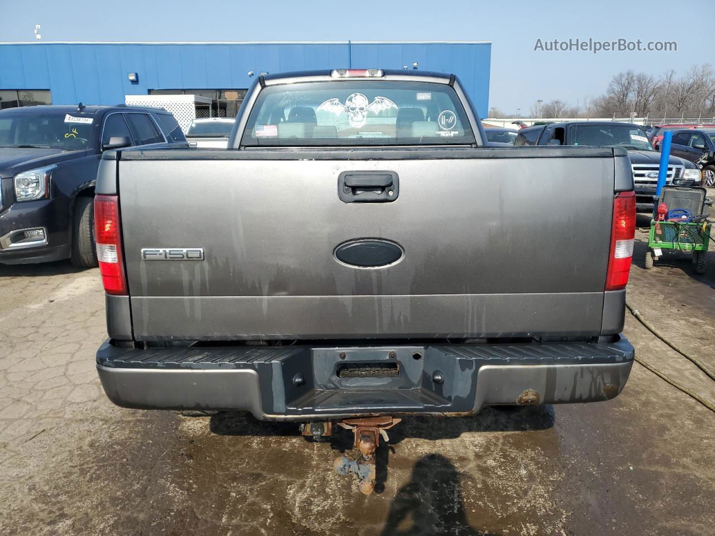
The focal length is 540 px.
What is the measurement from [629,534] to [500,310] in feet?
3.91

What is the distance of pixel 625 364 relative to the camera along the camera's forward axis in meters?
2.26

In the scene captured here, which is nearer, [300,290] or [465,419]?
[300,290]

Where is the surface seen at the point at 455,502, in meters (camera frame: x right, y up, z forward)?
(0.48, -1.16, 2.63)

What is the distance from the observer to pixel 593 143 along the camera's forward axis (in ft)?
34.0

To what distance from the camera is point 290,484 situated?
2.79 meters

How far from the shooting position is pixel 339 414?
2.22m

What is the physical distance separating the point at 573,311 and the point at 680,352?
8.85ft

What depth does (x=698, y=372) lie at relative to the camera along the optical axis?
162 inches

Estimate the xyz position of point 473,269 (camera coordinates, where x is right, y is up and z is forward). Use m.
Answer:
(0.49, -0.01, 2.25)

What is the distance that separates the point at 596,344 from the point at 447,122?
1.87 meters

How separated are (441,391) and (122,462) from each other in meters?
1.87

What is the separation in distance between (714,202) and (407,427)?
42.1 ft

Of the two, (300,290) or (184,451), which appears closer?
(300,290)

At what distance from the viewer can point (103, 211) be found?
217 centimetres

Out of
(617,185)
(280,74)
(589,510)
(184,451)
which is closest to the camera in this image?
(617,185)

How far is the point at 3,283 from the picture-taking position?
6.44 meters

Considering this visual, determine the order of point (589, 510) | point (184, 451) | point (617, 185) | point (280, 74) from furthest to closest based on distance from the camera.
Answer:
point (280, 74) > point (184, 451) > point (589, 510) > point (617, 185)

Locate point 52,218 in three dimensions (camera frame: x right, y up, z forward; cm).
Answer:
(-349, 57, 612)

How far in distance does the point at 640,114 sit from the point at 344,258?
74.6 m

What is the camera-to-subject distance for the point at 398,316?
230 centimetres

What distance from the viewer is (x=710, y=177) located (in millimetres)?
15750
